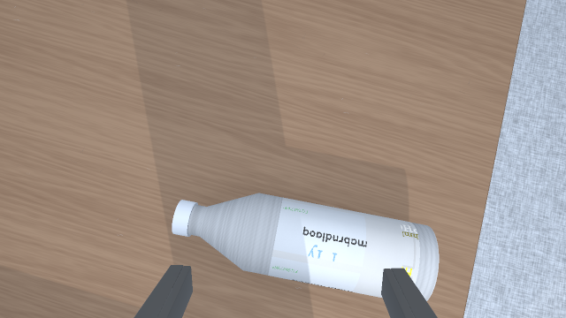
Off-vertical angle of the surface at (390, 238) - 59°
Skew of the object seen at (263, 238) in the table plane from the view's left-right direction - 11°
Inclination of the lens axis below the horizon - 81°
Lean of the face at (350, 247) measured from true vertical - 83°
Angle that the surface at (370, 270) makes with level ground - 18°
